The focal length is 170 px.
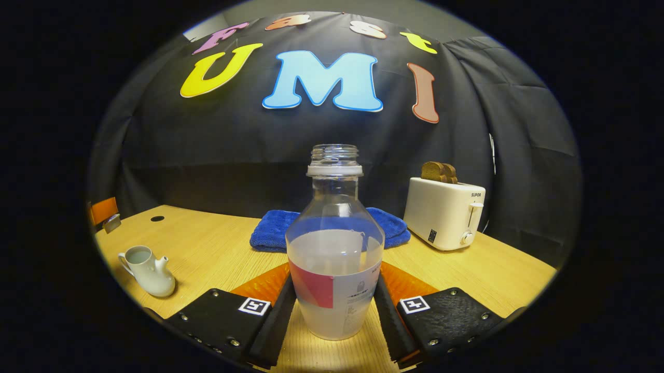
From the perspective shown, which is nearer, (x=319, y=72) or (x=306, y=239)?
(x=306, y=239)

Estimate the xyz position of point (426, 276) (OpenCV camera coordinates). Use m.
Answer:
(0.157, 0.164, 0.212)

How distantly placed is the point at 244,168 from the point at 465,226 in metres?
0.58

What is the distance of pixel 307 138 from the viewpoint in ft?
1.40

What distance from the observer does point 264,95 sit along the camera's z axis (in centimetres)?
37.8

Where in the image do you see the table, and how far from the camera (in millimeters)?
[218,248], 257 millimeters

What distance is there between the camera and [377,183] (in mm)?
487

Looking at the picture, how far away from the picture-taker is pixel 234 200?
440 millimetres

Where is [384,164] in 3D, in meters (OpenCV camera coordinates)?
(0.155, -0.093, 0.479)

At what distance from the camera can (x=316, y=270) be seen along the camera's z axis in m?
0.07

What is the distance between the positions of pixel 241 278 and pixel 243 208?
30.8 cm

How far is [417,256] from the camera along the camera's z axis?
0.28 meters

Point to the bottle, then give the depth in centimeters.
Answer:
(334, 248), 7.3 centimeters

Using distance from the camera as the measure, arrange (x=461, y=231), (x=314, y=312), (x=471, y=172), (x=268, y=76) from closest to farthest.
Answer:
(x=314, y=312), (x=461, y=231), (x=268, y=76), (x=471, y=172)

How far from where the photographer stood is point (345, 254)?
72mm

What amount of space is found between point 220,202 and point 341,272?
0.52 m

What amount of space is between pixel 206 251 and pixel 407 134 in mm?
656

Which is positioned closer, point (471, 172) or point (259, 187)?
point (259, 187)

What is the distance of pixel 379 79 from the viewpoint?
427 millimetres
